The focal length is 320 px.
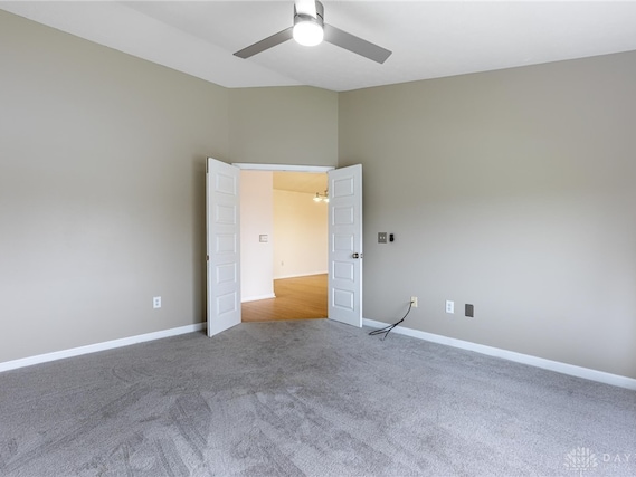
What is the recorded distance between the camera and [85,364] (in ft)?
9.72

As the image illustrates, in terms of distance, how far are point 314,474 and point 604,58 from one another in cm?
370

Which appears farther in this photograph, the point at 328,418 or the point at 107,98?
the point at 107,98

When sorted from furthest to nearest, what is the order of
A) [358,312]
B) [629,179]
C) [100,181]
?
[358,312], [100,181], [629,179]

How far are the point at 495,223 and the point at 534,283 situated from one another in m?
0.64

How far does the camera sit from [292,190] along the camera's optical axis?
360 inches

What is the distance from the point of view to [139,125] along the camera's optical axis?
3.50m

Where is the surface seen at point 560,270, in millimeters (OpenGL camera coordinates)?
(2149, -286, -2707)

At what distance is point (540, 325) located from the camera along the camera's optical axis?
282cm

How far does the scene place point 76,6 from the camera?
2.77 meters

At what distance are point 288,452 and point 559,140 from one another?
10.5ft

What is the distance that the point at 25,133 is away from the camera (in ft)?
9.57

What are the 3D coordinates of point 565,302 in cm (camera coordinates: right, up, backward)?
(218, -56, -269)

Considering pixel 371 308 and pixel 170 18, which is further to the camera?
pixel 371 308

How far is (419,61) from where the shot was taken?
3092 millimetres

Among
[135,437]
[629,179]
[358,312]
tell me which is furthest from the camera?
[358,312]

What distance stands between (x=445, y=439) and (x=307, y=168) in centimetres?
337

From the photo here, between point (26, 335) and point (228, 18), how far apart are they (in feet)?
10.9

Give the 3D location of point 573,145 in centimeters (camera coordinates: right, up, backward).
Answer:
(221, 80, -263)

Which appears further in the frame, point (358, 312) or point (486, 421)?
point (358, 312)

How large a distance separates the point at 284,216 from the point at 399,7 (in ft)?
22.8

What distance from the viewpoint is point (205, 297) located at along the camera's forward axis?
4065mm

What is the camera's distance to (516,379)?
2.58 meters
